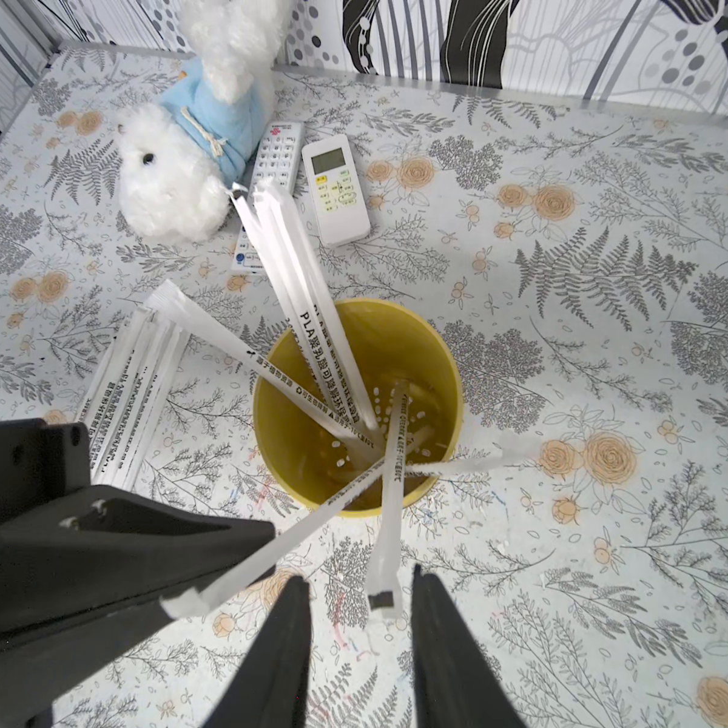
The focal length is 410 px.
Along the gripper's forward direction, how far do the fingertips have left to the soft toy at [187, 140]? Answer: It's 37.8 cm.
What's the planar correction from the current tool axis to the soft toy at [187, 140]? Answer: It's 17.2 cm to the left and 9.2 cm up.
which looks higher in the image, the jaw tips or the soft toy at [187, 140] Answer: In the image, the soft toy at [187, 140] appears higher than the jaw tips.
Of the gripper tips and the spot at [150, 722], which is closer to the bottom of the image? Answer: The spot at [150, 722] is closer to the bottom edge than the gripper tips.
